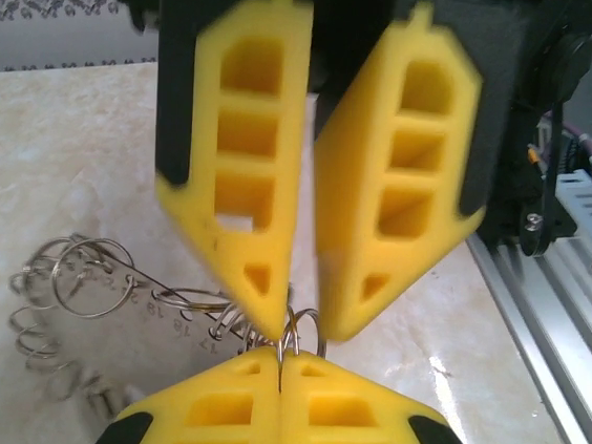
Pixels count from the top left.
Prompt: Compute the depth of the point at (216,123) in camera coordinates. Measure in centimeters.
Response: 7.2 cm

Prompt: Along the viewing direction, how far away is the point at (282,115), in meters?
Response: 0.073 m

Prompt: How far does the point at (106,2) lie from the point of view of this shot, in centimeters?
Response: 53.9 cm

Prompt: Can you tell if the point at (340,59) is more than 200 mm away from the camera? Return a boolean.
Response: false

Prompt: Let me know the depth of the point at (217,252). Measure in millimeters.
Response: 75 mm

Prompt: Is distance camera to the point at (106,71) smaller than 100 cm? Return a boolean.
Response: true

